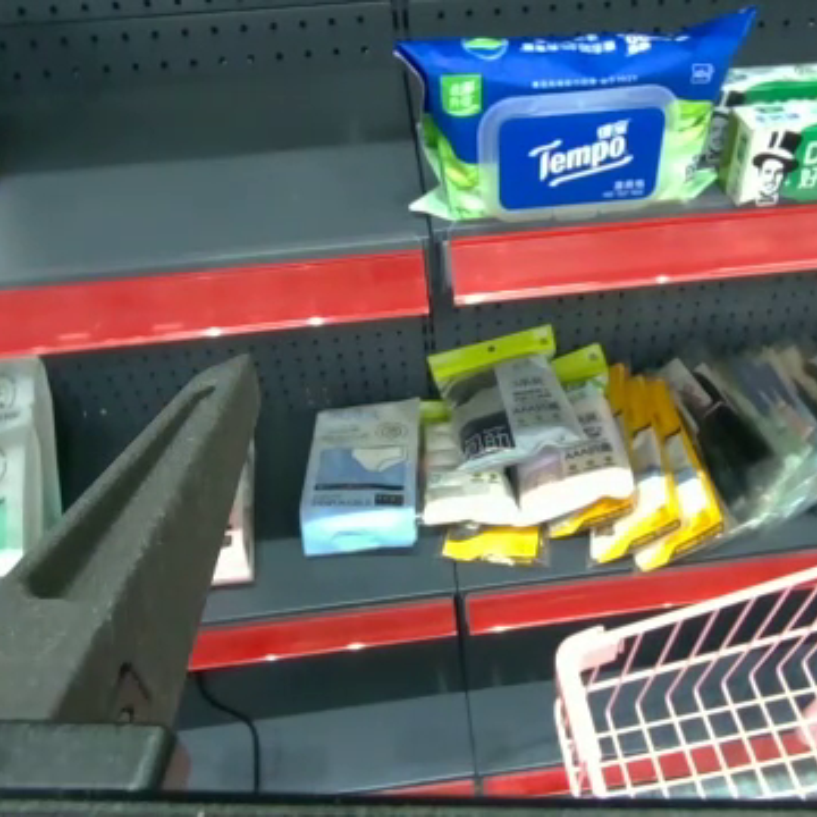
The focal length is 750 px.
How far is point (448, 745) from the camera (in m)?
1.024
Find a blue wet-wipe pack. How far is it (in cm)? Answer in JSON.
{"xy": [566, 116], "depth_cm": 40.8}
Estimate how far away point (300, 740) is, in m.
1.039
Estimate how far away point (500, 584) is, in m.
0.750
